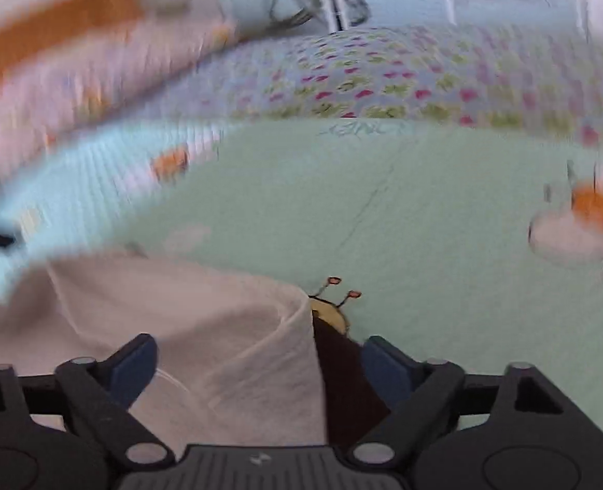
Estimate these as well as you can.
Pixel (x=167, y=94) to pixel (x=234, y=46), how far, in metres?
Straight line: 0.490 m.
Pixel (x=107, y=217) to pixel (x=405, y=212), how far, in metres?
Straight line: 0.388 m.
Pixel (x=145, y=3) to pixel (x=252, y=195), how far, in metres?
Straight line: 1.917 m.
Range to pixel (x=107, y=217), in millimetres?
485 mm or so.
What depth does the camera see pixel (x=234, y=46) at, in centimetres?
I'd estimate 133.4 cm.
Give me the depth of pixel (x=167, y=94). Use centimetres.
99.9 cm, roughly.
